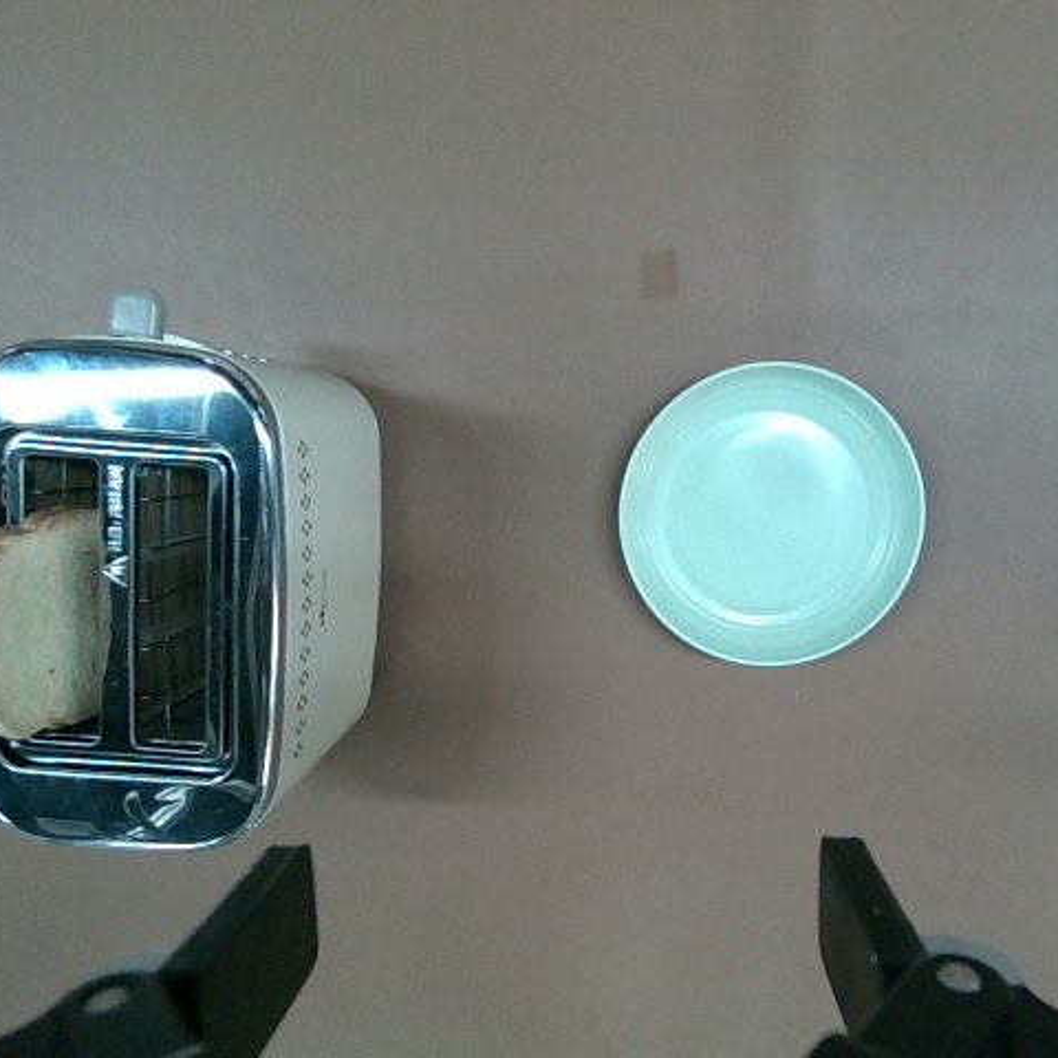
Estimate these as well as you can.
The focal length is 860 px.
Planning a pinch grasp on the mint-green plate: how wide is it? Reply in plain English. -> Something like 199 millimeters.
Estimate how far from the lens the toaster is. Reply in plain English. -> Depth: 393 millimeters.
